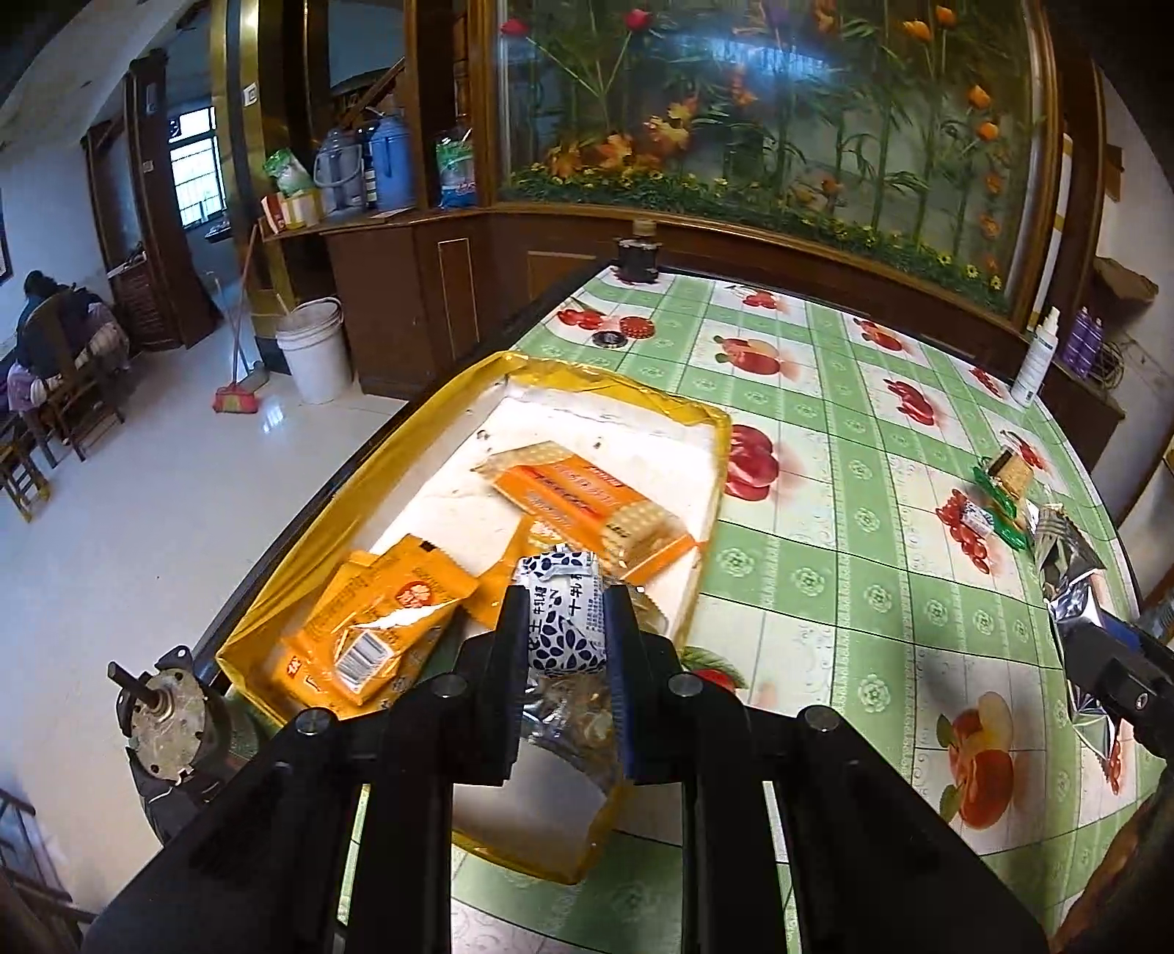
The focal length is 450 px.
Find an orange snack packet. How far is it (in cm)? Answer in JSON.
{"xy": [605, 518], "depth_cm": 23.5}
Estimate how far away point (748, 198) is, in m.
1.058
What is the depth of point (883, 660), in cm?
19.7
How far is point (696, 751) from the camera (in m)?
0.061
